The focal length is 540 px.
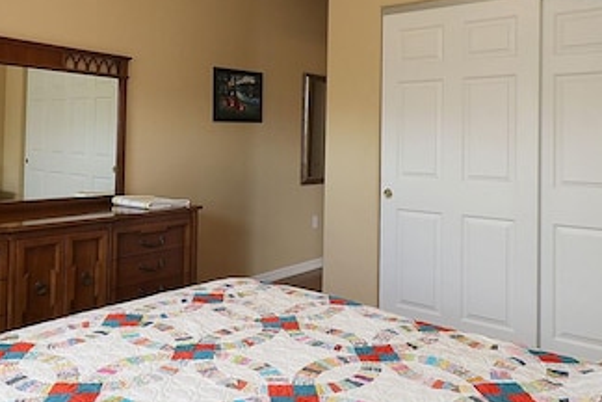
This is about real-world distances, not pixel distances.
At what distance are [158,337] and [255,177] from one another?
309 cm

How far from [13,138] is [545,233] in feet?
9.64

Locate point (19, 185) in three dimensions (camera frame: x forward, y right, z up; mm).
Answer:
(2998, -1589, 95)

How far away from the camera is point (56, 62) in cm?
308

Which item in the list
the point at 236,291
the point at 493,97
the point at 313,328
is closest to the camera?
the point at 313,328

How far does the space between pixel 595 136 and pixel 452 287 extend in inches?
44.5

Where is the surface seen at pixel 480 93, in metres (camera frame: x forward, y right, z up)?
(3.09, 1.01, 0.61)

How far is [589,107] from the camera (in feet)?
9.17

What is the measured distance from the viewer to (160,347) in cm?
149

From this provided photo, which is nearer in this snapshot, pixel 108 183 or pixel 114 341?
pixel 114 341

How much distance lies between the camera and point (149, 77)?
3642mm

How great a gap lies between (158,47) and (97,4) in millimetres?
524

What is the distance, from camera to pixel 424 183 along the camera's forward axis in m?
3.32

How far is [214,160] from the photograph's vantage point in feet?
13.8

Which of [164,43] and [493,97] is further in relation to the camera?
[164,43]

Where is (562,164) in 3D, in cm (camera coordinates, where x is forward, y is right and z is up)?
(291, 135, 20)

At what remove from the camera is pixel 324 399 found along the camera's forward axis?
4.10 feet

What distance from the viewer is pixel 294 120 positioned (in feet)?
16.1

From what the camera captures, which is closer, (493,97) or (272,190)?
(493,97)

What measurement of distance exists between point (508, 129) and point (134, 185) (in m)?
2.35

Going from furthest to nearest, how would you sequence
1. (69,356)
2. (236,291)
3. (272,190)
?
(272,190) > (236,291) > (69,356)

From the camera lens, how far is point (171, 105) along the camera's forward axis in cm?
382

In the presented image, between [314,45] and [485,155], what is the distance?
8.12 ft
